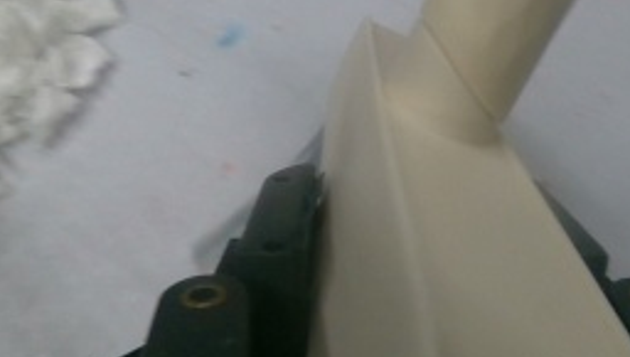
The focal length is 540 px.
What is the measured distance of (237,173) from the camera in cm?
18.2

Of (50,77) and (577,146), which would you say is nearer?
(577,146)

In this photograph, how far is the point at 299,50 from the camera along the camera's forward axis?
20.3 centimetres

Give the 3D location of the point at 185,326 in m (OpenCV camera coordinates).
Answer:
(-0.015, 0.018, 0.065)

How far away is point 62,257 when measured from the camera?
18.3 cm

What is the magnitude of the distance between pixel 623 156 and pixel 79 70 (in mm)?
201

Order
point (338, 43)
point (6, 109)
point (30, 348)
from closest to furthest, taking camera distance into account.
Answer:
point (30, 348) → point (338, 43) → point (6, 109)

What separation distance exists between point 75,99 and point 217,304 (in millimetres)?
174

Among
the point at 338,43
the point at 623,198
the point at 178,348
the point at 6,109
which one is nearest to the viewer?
the point at 178,348

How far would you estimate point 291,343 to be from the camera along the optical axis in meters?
0.074

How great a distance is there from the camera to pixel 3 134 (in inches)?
8.49

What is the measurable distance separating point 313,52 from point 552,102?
0.086 metres

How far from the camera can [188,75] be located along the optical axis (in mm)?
210

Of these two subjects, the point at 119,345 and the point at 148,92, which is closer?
the point at 119,345

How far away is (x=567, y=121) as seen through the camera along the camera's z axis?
0.528ft

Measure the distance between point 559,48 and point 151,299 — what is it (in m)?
0.155

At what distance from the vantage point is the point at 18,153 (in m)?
0.209

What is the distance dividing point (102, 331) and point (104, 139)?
73 millimetres

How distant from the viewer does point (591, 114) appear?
0.525 feet

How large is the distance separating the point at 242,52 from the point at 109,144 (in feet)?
0.196

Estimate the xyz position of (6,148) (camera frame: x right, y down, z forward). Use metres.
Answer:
(-0.117, -0.011, 0.212)

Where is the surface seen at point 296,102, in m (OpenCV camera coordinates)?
(-0.006, -0.027, 0.191)

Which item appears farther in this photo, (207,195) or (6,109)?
(6,109)
